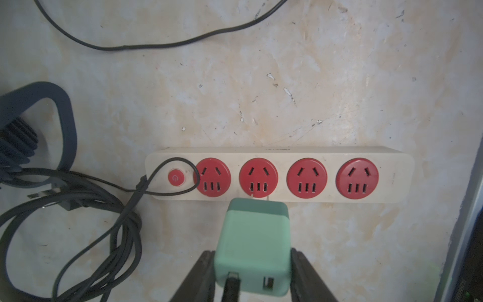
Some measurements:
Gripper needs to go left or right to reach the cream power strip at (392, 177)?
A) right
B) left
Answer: A) right
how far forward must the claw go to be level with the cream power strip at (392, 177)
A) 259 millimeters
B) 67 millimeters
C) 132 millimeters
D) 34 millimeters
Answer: B) 67 millimeters
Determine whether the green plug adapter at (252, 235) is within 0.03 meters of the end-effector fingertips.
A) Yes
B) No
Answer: A) Yes
